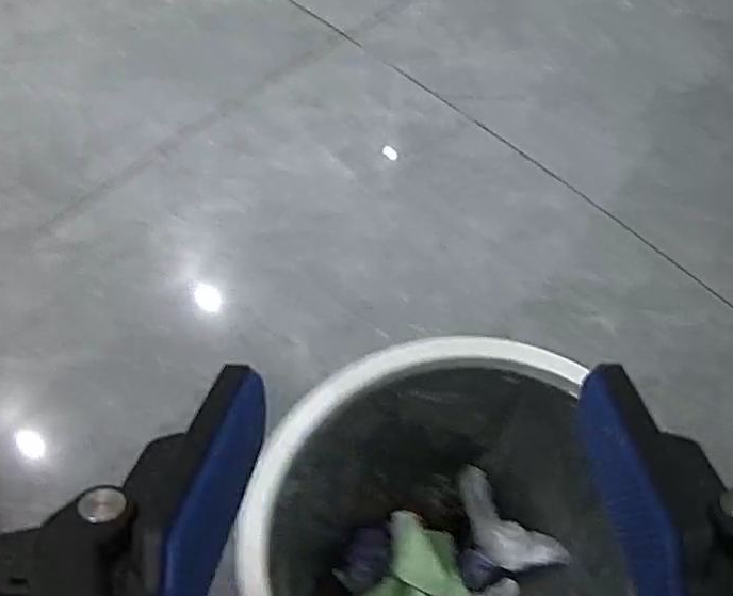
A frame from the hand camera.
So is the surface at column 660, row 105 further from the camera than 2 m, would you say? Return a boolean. false
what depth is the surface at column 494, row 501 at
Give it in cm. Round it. ~49 cm
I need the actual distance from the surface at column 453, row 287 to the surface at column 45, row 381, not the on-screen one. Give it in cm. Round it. ~44 cm
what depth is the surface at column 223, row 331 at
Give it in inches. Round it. ~26 in
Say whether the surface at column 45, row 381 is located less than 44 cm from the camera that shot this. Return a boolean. false
